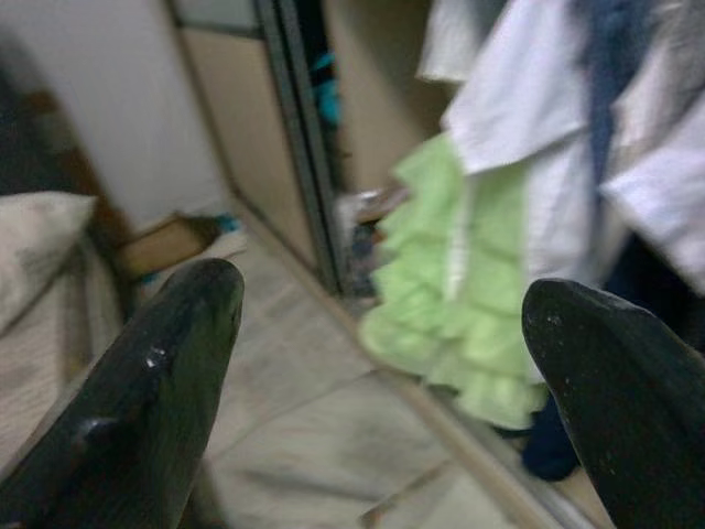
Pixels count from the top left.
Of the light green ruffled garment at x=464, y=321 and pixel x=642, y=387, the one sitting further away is the light green ruffled garment at x=464, y=321.
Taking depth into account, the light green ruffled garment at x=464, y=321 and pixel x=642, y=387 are 57.4 cm apart.
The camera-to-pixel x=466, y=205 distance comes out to 58.5 cm.
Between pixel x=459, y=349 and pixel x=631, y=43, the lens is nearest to pixel x=631, y=43.
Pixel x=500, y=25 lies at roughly 44.0 cm from the camera.
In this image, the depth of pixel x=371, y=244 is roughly 97.6 cm.
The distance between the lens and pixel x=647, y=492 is 6.4 cm.
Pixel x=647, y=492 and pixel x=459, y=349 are 59.1 cm apart.
